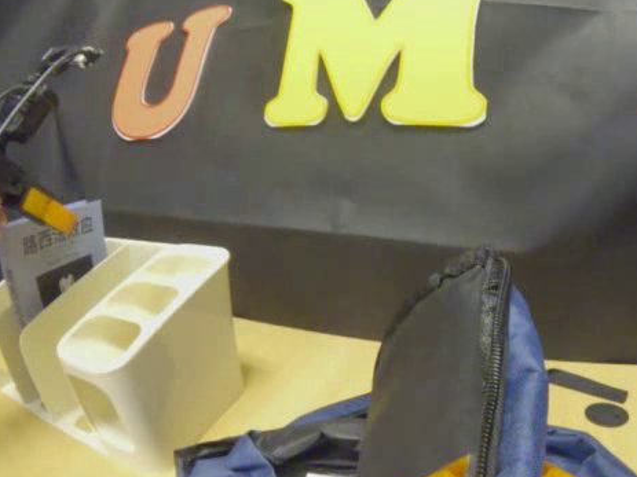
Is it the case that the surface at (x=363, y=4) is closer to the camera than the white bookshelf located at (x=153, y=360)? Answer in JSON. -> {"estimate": false}
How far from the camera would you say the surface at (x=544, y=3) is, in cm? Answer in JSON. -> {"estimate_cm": 48.2}
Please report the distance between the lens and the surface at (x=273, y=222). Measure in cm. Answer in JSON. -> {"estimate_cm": 73.9}
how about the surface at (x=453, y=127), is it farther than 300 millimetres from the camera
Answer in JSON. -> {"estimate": true}
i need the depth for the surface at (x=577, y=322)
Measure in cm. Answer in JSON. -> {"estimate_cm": 53.2}
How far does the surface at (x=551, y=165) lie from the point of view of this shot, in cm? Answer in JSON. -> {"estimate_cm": 50.3}
